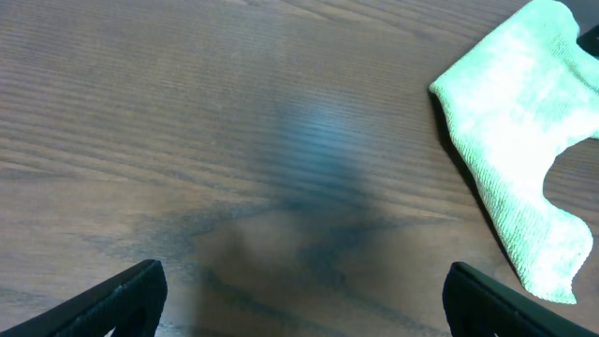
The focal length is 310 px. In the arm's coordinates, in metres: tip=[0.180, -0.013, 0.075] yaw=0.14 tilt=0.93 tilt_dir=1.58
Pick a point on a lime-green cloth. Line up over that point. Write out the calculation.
Lime-green cloth: at (517, 93)
Going straight down, the gripper lands at: (272, 295)
Offset right in the image ≈ 0.206 m
Offset up in the image ≈ 0.167 m
Image right, in the arm's axes = (cos(yaw), sin(yaw)) = (cos(0.14), sin(0.14)) = (0.990, 0.140)
Image up, in the arm's axes = (-sin(yaw), cos(yaw)) = (-0.140, 0.990)
Move = offset right × image right + offset up × image up = 0.206 × (0.990, 0.140) + 0.167 × (-0.140, 0.990) = (0.181, 0.194) m
Goal = tip + move = (0.180, -0.013) + (0.181, 0.194) = (0.361, 0.181) m
Distance to move = √(0.181² + 0.194²) = 0.265 m
Lined up before the move (within 0.02 m)? 0.265 ≥ 0.02, so no
